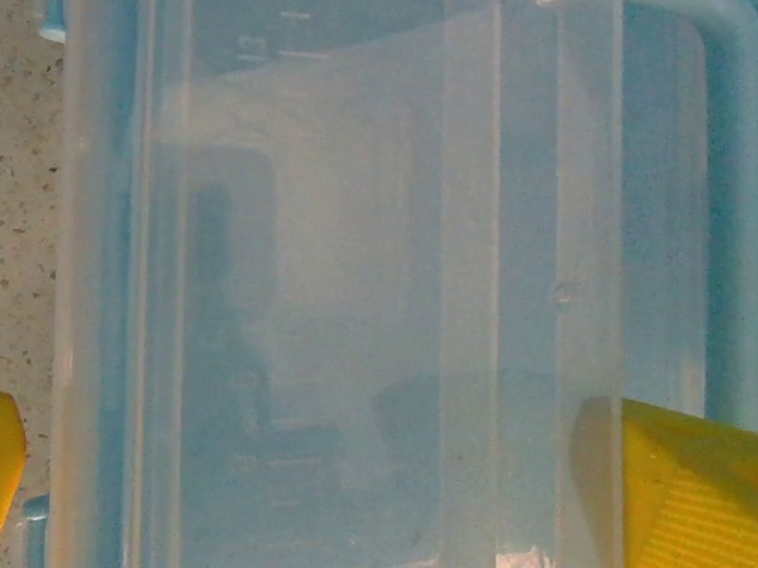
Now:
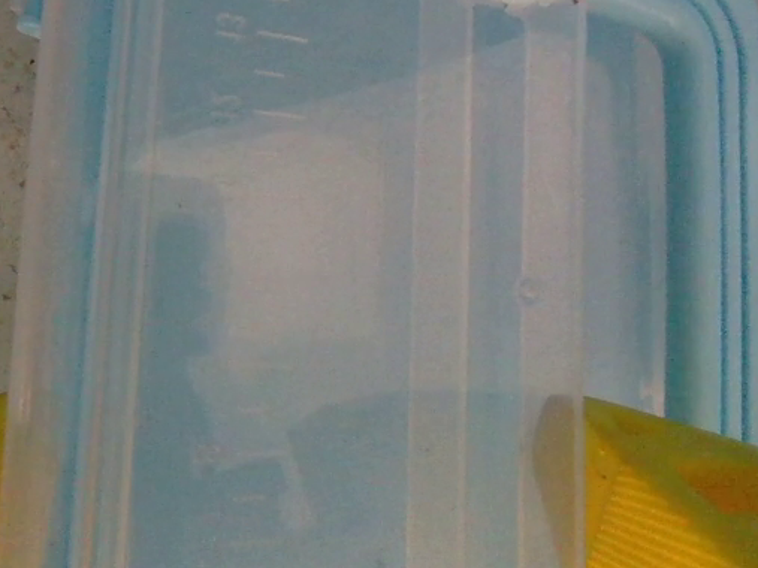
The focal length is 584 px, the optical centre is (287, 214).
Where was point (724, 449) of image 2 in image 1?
on the gripper
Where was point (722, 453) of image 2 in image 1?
on the gripper
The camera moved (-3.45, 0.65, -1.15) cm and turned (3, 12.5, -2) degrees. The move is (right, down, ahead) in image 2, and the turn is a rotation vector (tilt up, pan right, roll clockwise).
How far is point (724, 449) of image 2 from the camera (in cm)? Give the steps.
Match in image 1: it moves with the camera, so can't triangulate
Depth ≈ 7.2 cm
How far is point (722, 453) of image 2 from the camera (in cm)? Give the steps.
Match in image 1: it moves with the camera, so can't triangulate
Depth ≈ 7.1 cm
